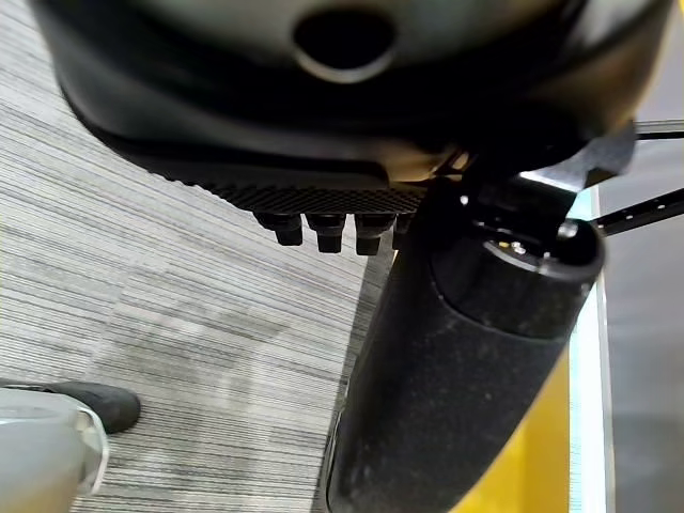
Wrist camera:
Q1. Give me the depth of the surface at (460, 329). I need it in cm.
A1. 6.1 cm

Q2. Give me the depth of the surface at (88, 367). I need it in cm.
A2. 44.3 cm

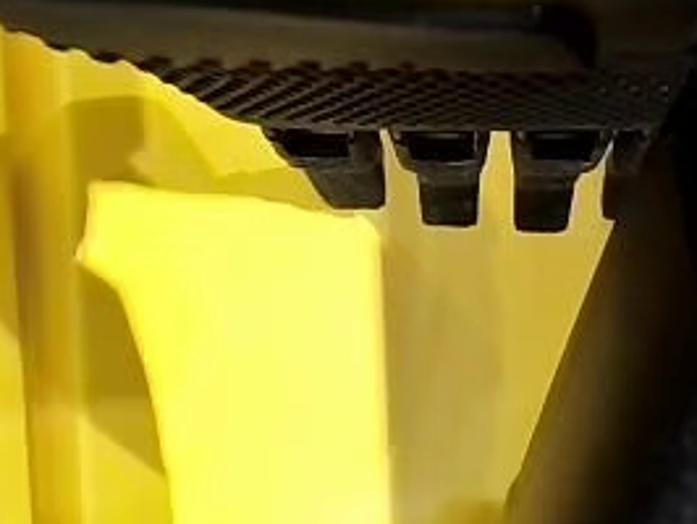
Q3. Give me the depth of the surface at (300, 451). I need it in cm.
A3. 19.3 cm

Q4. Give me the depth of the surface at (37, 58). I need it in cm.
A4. 16.9 cm

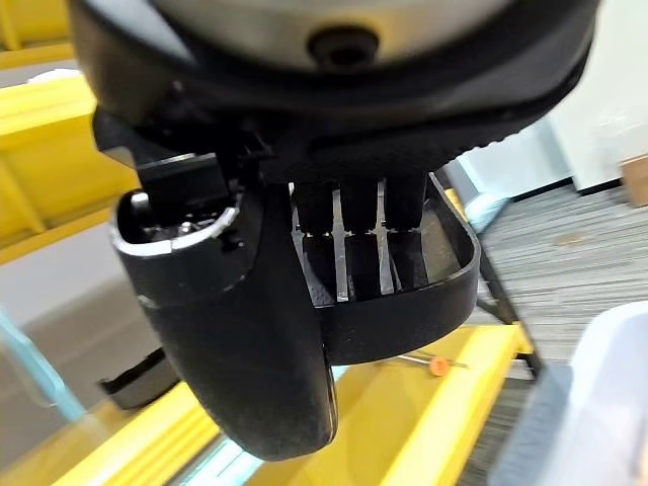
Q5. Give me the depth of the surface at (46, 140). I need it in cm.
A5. 32.8 cm

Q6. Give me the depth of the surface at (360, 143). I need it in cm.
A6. 5.5 cm

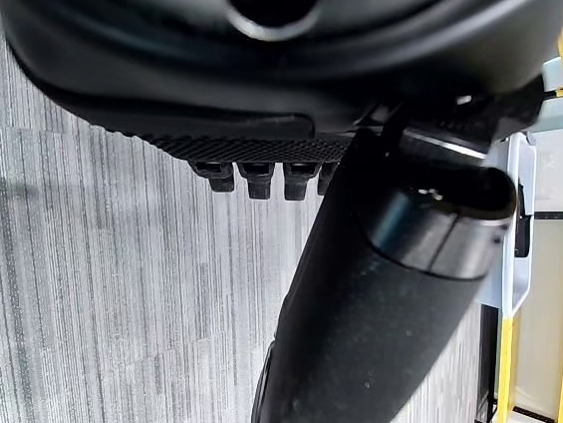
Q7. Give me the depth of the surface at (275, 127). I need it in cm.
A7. 6.3 cm

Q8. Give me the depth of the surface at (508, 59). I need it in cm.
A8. 4.5 cm

